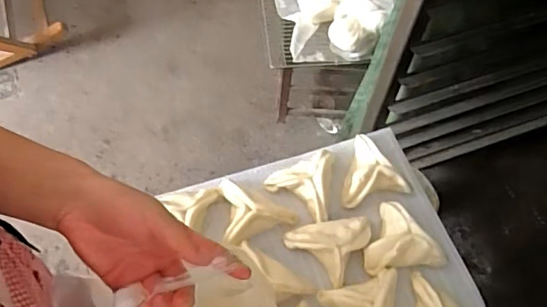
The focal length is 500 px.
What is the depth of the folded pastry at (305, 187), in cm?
73.0
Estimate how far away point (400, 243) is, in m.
0.672
